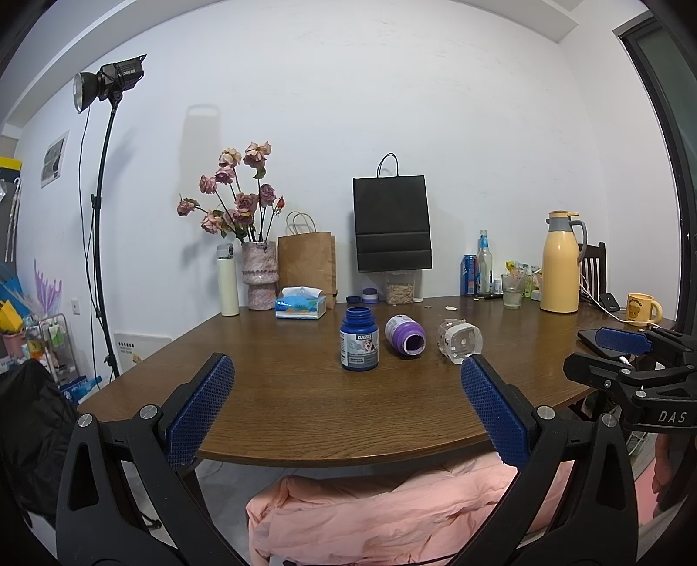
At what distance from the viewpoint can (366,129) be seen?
0.955 m

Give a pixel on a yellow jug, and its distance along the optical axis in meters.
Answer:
[562, 264], 0.606 meters

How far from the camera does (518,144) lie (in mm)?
981

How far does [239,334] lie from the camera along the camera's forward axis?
2.053 feet

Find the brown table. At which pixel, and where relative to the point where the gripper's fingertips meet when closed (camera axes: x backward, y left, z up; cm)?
(305, 405), offset (-19.1, 5.4, -13.3)

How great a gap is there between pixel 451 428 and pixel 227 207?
40.28 inches

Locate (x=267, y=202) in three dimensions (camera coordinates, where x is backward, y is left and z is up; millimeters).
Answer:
(-801, 252, 240)

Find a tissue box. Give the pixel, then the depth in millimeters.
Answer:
[301, 304], 764 millimeters

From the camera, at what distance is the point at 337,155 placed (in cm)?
96.2

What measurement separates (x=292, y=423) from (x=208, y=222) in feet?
2.286

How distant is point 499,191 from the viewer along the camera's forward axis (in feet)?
3.286

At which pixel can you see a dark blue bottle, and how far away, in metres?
[360,338], 0.411 metres

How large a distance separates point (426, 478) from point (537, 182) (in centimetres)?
132.9

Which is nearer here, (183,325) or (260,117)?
(260,117)

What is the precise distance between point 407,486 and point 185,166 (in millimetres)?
1274

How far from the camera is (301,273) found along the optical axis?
932 millimetres

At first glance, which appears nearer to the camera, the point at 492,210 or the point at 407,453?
the point at 407,453

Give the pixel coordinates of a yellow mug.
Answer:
[643,309]

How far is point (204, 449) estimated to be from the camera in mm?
212

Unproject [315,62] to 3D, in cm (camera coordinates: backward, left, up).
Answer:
(-90.9, 14.2, 96.6)

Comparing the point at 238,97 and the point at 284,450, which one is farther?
the point at 238,97

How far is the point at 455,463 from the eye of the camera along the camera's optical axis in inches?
11.05

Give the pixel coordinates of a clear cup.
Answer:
(460,344)
